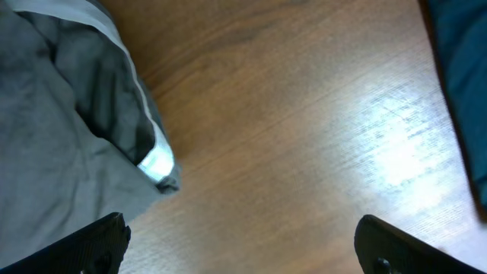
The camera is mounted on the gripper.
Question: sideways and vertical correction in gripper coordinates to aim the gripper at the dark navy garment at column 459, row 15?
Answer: right 17 cm and up 8 cm

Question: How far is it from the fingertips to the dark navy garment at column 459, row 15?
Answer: 24 cm

